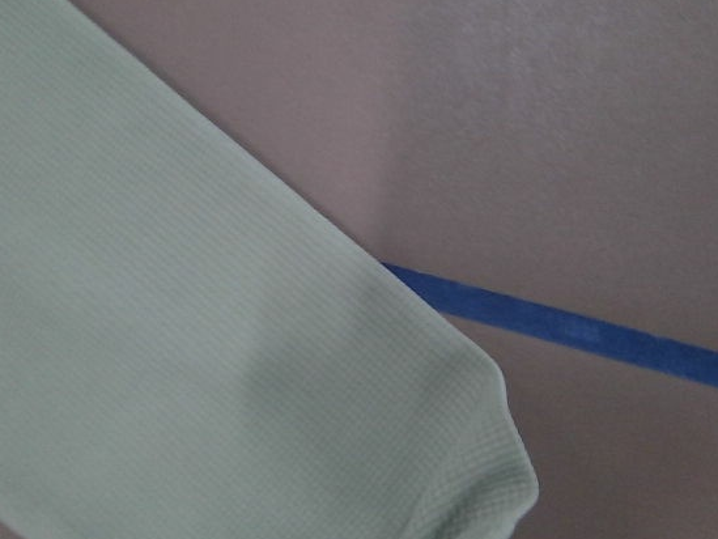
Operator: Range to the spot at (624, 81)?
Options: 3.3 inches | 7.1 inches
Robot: 7.1 inches
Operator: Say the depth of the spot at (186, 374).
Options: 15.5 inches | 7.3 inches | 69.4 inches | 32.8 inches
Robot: 7.3 inches
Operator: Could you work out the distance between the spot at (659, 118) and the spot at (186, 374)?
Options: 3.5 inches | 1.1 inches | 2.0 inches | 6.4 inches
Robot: 6.4 inches
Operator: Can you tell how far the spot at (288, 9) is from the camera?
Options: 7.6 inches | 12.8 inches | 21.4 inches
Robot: 7.6 inches
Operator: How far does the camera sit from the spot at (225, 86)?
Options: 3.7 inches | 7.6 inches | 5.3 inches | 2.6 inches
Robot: 7.6 inches
